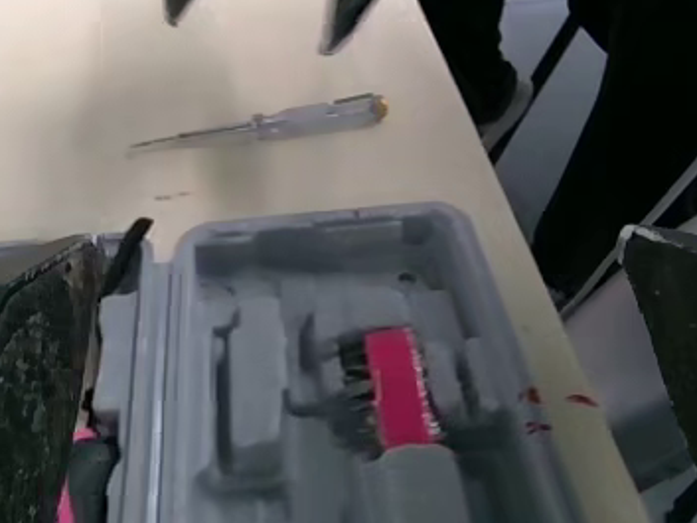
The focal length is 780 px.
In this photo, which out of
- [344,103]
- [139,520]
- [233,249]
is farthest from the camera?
[344,103]

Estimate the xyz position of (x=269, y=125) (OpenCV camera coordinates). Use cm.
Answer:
(-4.0, -6.9, 38.9)

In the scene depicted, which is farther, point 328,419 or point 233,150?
point 233,150

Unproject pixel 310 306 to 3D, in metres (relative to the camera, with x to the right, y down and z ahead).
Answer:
(-0.014, 0.017, 0.295)

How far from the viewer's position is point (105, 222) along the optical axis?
35.1 cm

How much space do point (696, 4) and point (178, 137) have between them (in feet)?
1.74

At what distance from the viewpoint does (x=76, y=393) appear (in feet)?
0.30

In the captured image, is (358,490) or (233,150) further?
(233,150)

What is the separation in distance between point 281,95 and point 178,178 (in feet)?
0.26

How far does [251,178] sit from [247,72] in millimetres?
92

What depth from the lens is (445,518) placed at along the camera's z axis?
0.742 feet

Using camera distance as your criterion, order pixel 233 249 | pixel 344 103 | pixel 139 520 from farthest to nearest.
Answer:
pixel 344 103
pixel 233 249
pixel 139 520

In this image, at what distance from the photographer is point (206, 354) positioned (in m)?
0.27

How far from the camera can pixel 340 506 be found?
239 mm

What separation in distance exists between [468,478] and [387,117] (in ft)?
0.66

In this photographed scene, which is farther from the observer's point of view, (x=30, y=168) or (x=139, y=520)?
(x=30, y=168)

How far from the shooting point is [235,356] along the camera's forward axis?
268mm

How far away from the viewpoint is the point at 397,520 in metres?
0.23

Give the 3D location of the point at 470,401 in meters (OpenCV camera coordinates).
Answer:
(0.039, 0.044, 0.258)

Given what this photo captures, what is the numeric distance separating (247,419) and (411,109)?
0.20m

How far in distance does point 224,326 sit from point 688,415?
0.20m

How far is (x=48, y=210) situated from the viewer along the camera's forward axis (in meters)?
0.36

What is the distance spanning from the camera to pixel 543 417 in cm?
24.7
